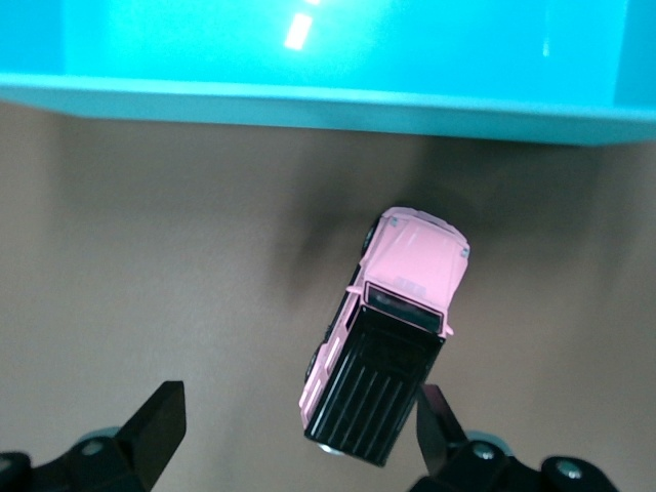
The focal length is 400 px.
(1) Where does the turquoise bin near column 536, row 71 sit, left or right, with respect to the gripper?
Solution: I'd say right.
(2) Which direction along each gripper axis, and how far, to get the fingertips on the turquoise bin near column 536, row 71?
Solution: It's 12.3 centimeters right, 14.8 centimeters up and 6.5 centimeters forward.
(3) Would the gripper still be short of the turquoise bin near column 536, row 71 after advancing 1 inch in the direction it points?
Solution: yes
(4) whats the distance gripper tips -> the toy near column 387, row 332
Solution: Distance is 4.5 centimeters.
